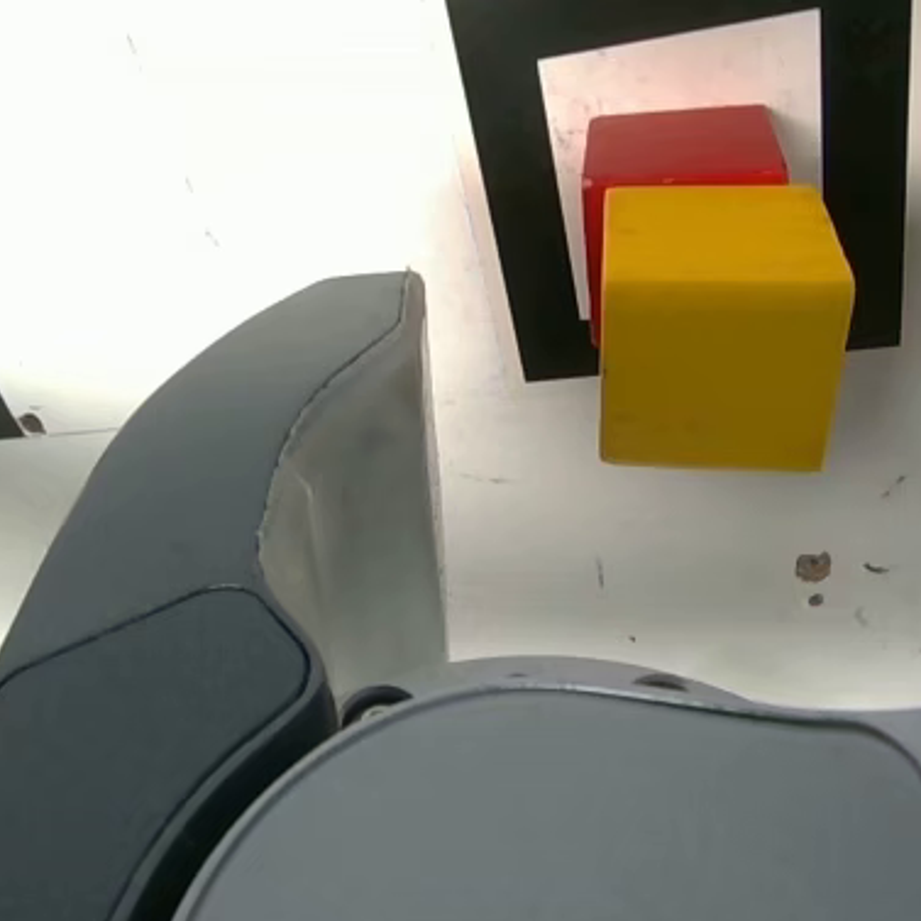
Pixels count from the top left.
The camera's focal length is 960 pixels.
the yellow cube at (726,277) width: 0.039 metres
